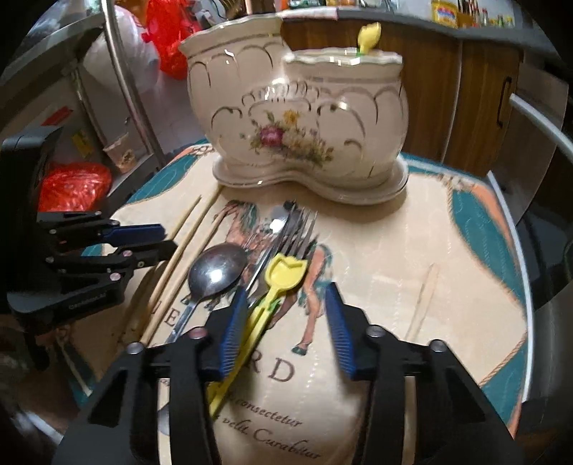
The estimated depth of pixel (314,323) from the camera is 12.1 centimetres.
From the look of it, pixel (251,235) is 17.3 centimetres from the camera.
From the look of it, pixel (239,397) is 9.7 centimetres from the camera.
From the viewpoint of this photo, pixel (231,419) is 8.8 centimetres away.
Pixel (462,158) and pixel (369,178) differ in depth, and the closer of them is pixel (369,178).
In the real scene, pixel (369,178) and pixel (231,419) are separated by 18.0 centimetres, point to point.
